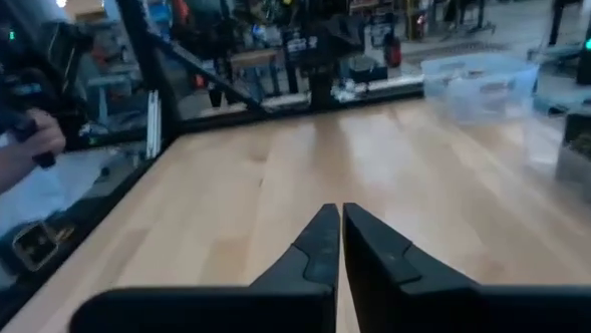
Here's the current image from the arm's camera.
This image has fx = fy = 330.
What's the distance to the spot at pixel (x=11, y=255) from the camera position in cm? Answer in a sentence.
The spot at pixel (x=11, y=255) appears at a camera distance of 37 cm.
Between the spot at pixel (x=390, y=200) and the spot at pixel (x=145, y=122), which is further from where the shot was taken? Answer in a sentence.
As for the spot at pixel (x=145, y=122) and the spot at pixel (x=390, y=200), the farther away is the spot at pixel (x=145, y=122).
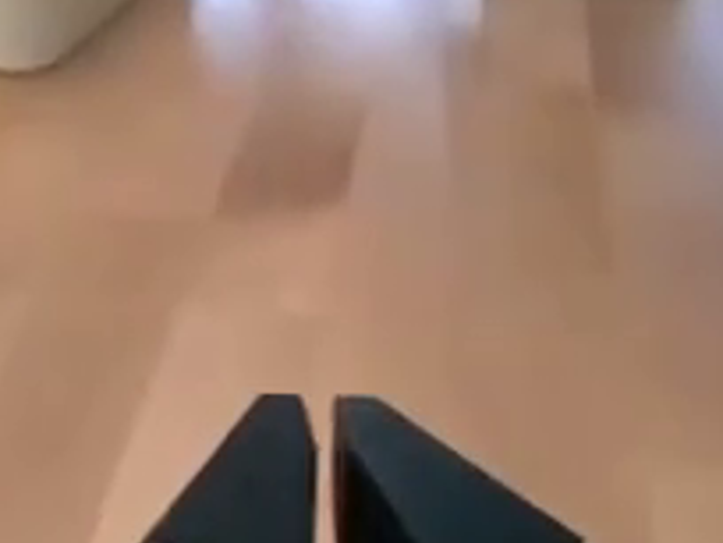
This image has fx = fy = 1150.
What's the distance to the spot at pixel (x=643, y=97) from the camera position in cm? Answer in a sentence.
The spot at pixel (x=643, y=97) appears at a camera distance of 50 cm.
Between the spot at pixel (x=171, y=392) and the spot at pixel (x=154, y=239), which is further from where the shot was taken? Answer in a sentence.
As for the spot at pixel (x=154, y=239) and the spot at pixel (x=171, y=392), the farther away is the spot at pixel (x=154, y=239).
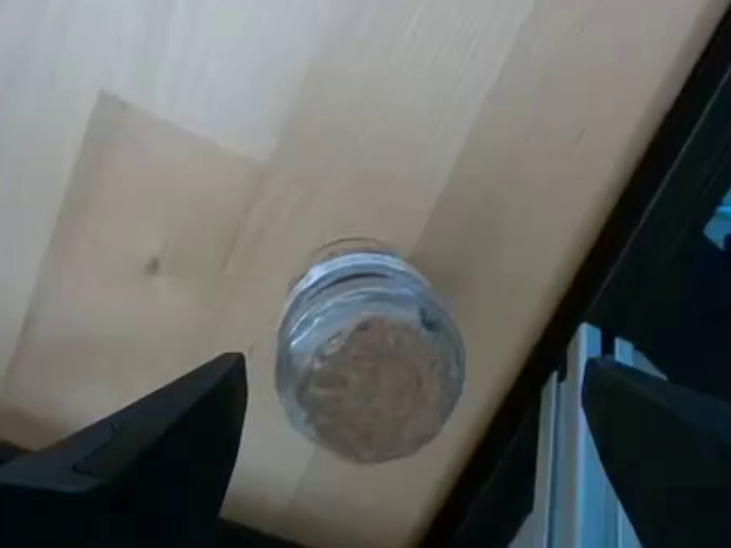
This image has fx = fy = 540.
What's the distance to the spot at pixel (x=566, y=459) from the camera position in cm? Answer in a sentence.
The spot at pixel (x=566, y=459) appears at a camera distance of 15 cm.
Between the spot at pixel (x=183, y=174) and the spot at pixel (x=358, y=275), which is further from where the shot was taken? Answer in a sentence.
As for the spot at pixel (x=358, y=275) and the spot at pixel (x=183, y=174), the farther away is the spot at pixel (x=183, y=174).
